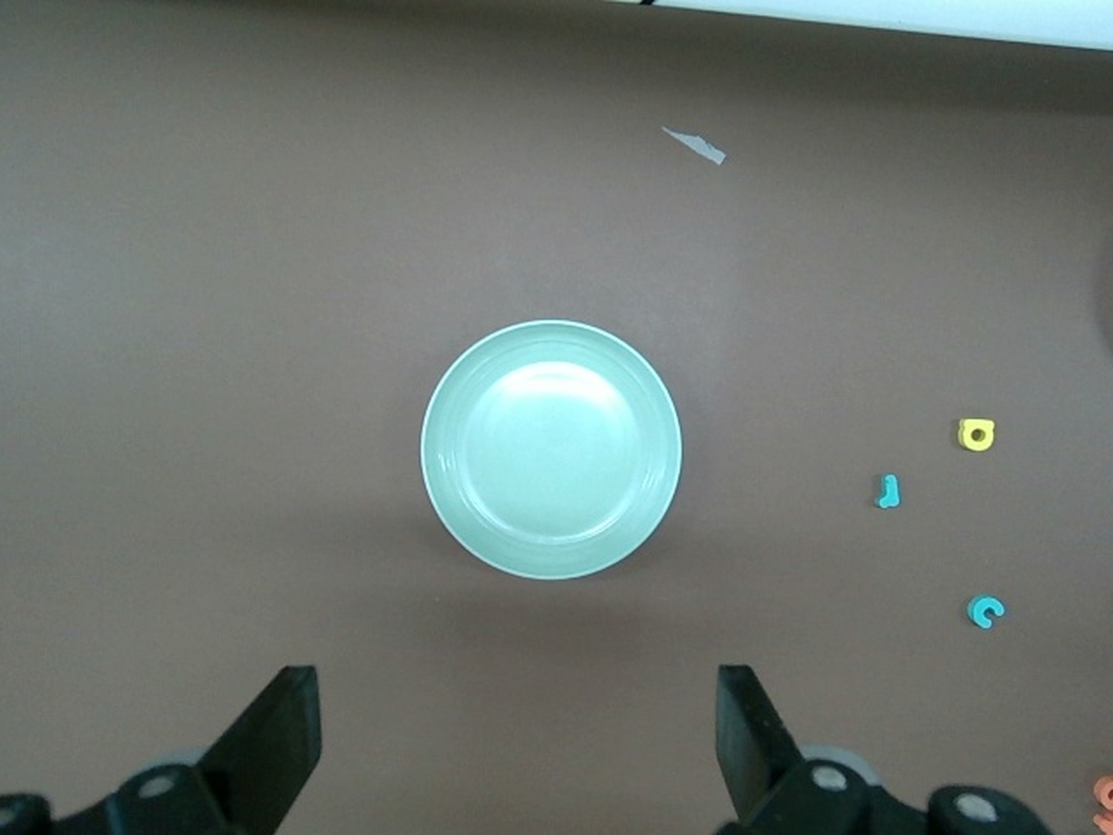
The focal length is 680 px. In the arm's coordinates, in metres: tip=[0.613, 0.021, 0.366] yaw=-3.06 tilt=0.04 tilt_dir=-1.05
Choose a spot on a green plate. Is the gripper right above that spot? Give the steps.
Green plate: pixel (550, 434)
Going straight down, the gripper lands at: (557, 478)
Gap right in the image ~ -0.004 m
Gap up in the image ~ 0.034 m
Image right, in the arm's axes = (cos(yaw), sin(yaw)) = (cos(-3.06), sin(-3.06)) = (-0.997, -0.082)
Image up, in the arm's axes = (-sin(yaw), cos(yaw)) = (0.082, -0.997)
Move = gap right * image right + gap up * image up = -0.004 * (-0.997, -0.082) + 0.034 * (0.082, -0.997) = (0.007, -0.034) m
New position = tip + move = (0.613, 0.021) + (0.007, -0.034) = (0.620, -0.013) m
Distance to move = sqrt(0.007**2 + (-0.034)**2) = 0.035 m
Lined up (within 0.02 m)? 0.035 >= 0.02, so no
